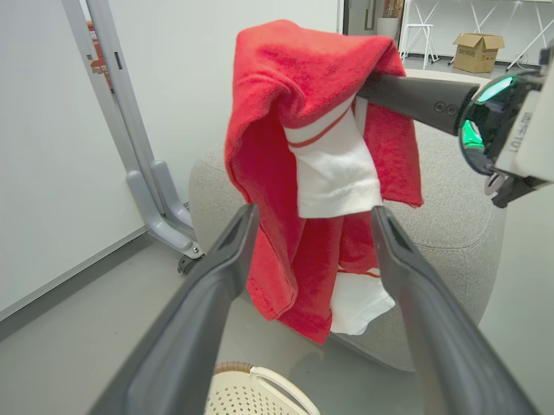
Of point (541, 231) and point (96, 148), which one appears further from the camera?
point (541, 231)

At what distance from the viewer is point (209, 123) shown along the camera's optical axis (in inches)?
33.96

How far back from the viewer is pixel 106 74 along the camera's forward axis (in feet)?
2.041

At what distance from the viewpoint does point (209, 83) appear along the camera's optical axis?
32.03 inches

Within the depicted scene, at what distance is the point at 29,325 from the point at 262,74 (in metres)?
0.842

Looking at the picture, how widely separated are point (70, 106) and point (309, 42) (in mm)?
646

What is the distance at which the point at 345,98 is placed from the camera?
0.425 ft

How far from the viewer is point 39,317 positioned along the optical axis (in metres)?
0.681

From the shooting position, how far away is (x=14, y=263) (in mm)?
597

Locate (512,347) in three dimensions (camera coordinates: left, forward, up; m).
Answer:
(-0.476, 0.519, -0.287)

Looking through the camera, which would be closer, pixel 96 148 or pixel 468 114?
pixel 468 114

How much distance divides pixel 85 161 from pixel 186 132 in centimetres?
26.2

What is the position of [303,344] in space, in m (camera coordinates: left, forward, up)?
(-0.055, 0.578, -0.280)

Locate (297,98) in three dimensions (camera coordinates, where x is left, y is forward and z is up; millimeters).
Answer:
(-9, 114, 45)

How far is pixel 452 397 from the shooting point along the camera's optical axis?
0.159 ft

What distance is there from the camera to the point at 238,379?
41.1 cm

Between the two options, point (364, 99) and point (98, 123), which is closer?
point (364, 99)

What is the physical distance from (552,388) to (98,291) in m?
0.987

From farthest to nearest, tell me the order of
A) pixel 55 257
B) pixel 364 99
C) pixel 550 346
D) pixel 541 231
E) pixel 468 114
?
pixel 541 231 → pixel 55 257 → pixel 550 346 → pixel 364 99 → pixel 468 114

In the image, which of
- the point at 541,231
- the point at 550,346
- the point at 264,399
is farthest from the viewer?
the point at 541,231

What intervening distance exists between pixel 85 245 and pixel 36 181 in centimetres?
18.2

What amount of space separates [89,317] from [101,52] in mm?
577

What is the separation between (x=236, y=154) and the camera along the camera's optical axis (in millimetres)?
121
